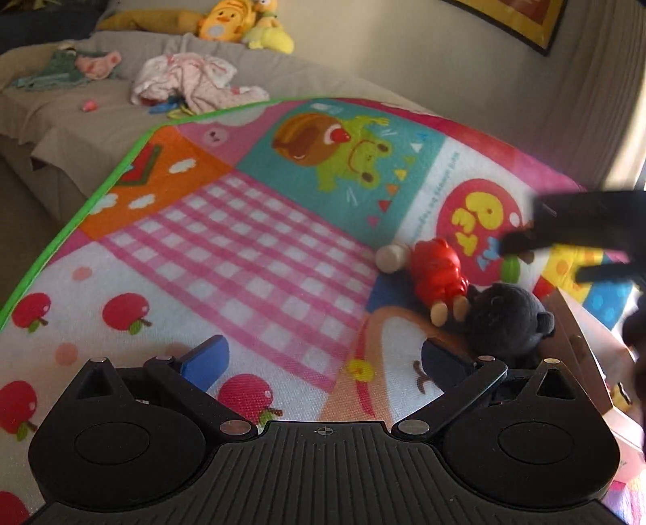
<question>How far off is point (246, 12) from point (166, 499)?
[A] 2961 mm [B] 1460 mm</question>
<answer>[B]</answer>
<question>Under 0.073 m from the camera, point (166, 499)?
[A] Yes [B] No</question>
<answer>[A]</answer>
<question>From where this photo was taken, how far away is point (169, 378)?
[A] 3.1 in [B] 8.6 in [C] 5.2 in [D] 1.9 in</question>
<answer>[A]</answer>
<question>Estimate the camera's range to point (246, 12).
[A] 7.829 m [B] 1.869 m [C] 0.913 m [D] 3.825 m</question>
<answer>[C]</answer>
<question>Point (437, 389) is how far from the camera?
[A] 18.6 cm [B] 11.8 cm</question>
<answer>[A]</answer>
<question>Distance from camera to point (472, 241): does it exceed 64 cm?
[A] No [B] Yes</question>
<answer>[A]</answer>
